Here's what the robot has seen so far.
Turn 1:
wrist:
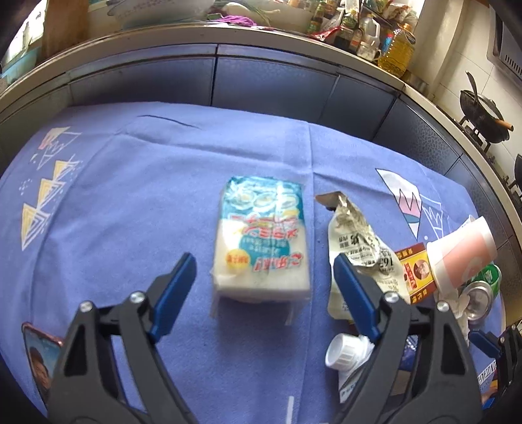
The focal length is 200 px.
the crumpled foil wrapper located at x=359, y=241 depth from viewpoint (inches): 5.7
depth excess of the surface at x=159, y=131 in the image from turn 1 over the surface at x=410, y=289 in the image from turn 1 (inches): 3.5
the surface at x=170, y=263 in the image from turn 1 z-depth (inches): 5.5
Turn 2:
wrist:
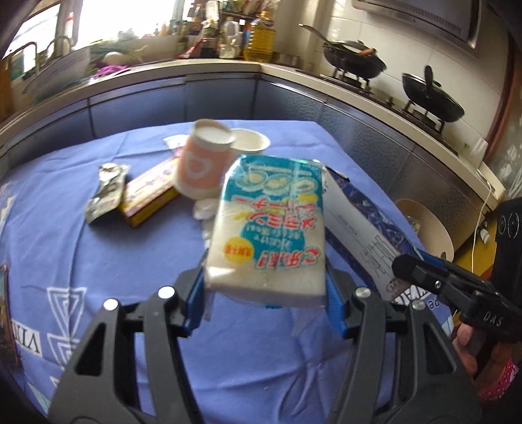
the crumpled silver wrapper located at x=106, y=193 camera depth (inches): 8.1
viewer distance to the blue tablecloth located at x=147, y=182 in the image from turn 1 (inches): 7.0
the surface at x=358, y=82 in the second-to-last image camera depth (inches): 21.6
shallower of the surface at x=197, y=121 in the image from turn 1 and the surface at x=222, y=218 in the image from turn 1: surface at x=222, y=218 in the image from turn 1
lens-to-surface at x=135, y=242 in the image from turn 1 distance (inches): 5.5
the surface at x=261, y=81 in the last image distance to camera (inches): 33.0
